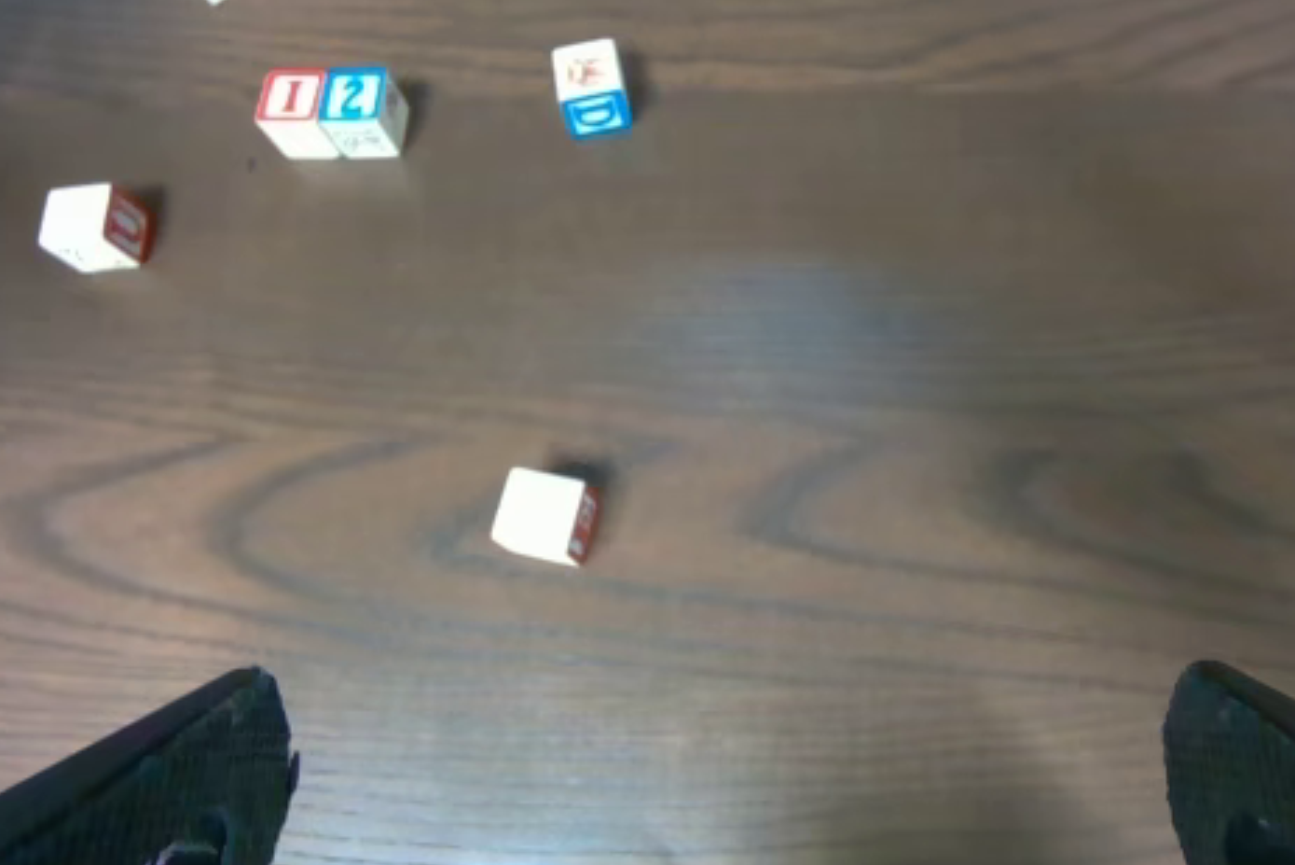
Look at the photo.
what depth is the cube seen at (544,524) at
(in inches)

13.9 inches

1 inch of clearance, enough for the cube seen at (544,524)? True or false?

false

